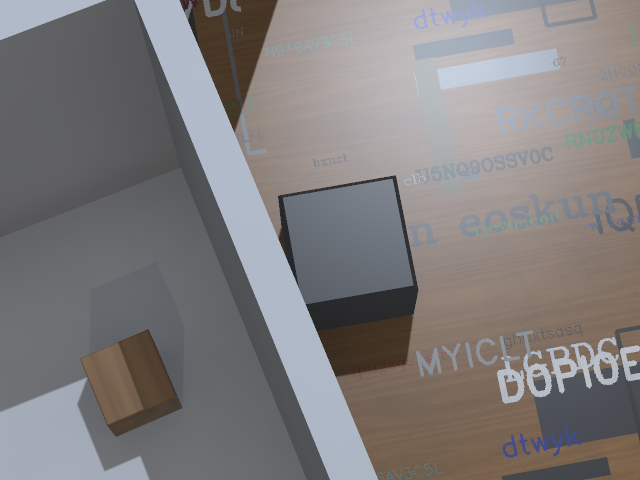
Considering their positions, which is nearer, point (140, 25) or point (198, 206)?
point (140, 25)

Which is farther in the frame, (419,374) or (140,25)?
(419,374)

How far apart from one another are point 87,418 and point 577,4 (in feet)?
0.79

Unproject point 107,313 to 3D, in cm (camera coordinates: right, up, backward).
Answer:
(-7.7, -2.7, -64.8)

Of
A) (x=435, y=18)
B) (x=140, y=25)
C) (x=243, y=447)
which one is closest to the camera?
(x=140, y=25)

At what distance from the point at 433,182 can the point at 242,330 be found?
0.09 m

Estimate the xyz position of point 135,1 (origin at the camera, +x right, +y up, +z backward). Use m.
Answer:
(-0.052, 0.067, -0.500)

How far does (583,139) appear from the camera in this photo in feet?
2.19

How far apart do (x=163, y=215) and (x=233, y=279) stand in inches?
3.36

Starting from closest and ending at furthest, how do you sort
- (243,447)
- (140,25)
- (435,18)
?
1. (140,25)
2. (243,447)
3. (435,18)

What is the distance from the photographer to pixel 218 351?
0.64 metres

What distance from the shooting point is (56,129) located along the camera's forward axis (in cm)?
57.7

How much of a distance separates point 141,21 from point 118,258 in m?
0.16

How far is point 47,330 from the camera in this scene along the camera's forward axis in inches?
25.44

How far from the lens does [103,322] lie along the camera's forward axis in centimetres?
64.7

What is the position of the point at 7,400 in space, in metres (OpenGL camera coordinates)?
(-0.112, -0.058, -0.640)

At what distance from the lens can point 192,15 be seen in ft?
2.23

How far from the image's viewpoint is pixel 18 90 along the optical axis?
535mm

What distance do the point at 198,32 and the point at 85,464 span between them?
169mm

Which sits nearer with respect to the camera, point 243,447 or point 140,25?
point 140,25

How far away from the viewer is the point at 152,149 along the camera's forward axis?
631 millimetres

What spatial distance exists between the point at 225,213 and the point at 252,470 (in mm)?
174

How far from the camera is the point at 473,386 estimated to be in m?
0.64
